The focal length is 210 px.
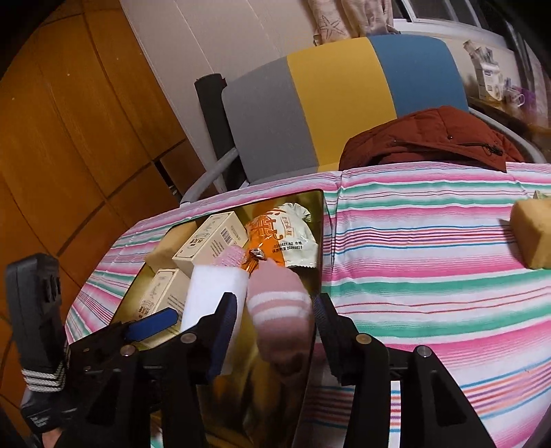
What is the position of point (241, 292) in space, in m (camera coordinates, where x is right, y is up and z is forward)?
(-0.027, -0.043, 0.174)

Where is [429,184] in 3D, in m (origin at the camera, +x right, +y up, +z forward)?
(0.236, 0.086, 0.251)

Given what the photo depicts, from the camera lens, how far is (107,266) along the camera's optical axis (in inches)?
21.38

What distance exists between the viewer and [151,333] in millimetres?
164

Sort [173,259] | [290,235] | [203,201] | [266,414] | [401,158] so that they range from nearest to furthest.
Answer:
[266,414], [290,235], [173,259], [401,158], [203,201]

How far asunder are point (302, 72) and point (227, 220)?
79.5 cm

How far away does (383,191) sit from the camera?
0.909 ft

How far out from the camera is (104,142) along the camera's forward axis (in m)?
0.72

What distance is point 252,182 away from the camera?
103.8cm

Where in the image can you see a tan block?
(534,238)

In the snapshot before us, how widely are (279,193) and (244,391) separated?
32.7 cm

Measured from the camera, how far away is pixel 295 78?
0.69 m

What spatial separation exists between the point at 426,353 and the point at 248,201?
0.39 metres

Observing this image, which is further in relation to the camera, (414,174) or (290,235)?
(414,174)

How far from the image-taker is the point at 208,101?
3.059ft

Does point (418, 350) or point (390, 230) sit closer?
point (418, 350)

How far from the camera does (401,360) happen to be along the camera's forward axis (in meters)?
0.07

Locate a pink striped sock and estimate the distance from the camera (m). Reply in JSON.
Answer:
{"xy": [279, 307], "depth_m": 0.149}

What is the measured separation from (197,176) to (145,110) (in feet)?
2.01
